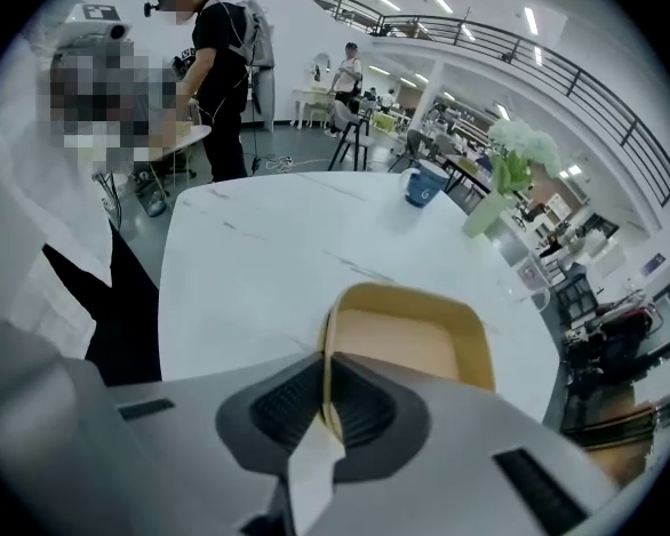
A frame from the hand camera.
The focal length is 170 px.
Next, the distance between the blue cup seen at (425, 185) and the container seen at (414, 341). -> 31.3 cm
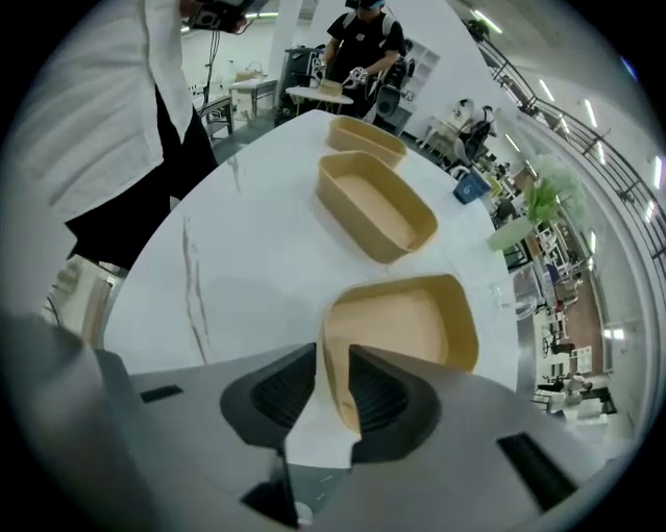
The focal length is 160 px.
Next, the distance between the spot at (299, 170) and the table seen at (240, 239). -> 15.1 cm
